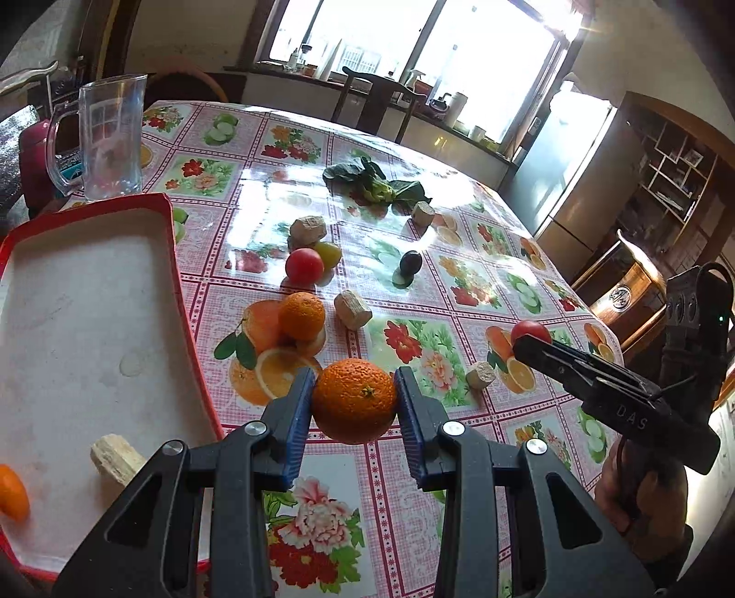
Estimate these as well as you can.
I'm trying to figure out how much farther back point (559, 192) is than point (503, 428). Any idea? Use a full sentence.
Along the viewing axis, point (559, 192) lies beyond point (503, 428) by 0.939 meters.
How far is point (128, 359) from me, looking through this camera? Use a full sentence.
The z-distance from the camera to point (128, 359) is 0.141 meters.
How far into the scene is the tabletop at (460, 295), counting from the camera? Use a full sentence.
The camera is separated from the tabletop at (460, 295) by 0.326 meters.
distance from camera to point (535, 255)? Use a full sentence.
Measured from the camera, point (535, 255) is 0.512 meters away.
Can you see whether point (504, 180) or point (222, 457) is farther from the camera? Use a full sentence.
For point (504, 180) versus point (222, 457), the deeper object is point (504, 180).
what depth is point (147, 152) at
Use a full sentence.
From the lens, point (147, 152) is about 0.279 meters away.
